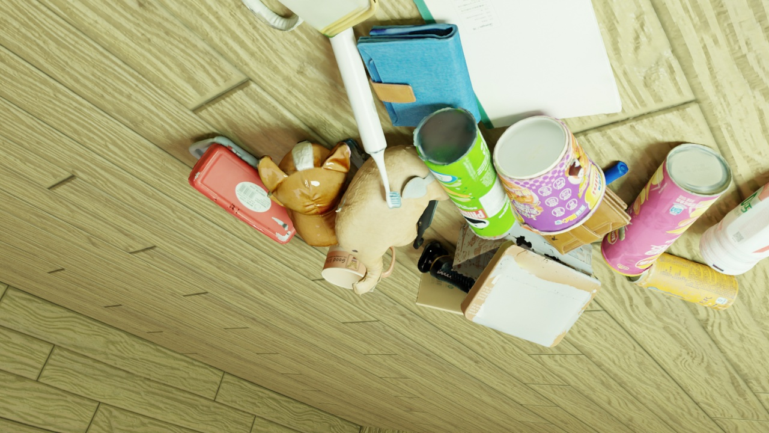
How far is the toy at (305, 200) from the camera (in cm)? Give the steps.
Edge pixels: (309, 142), (310, 245)
True size across the view ≈ 14.4 cm
Apparent size = √((310 - 309)² + (245 - 142)²) = 103 px
Focal length ≈ 550 px
Depth = focal length · true size / apparent size = 550 · 14.4 / 103 = 76.9 cm
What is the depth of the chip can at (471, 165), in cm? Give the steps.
Edge pixels: (436, 111), (497, 239)
True size across the view ≈ 17.0 cm
Apparent size = √((497 - 436)² + (239 - 111)²) = 142 px
Depth = focal length · true size / apparent size = 550 · 17.0 / 142 = 65.8 cm
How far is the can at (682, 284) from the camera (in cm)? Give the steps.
Edge pixels: (627, 277), (726, 308)
True size across the view ≈ 15.2 cm
Apparent size = √((726 - 627)² + (308 - 277)²) = 104 px
Depth = focal length · true size / apparent size = 550 · 15.2 / 104 = 80.4 cm
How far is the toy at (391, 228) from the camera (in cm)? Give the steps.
Edge pixels: (441, 186), (353, 289)
True size across the view ≈ 18.0 cm
Apparent size = √((441 - 353)² + (289 - 186)²) = 135 px
Depth = focal length · true size / apparent size = 550 · 18.0 / 135 = 73.3 cm
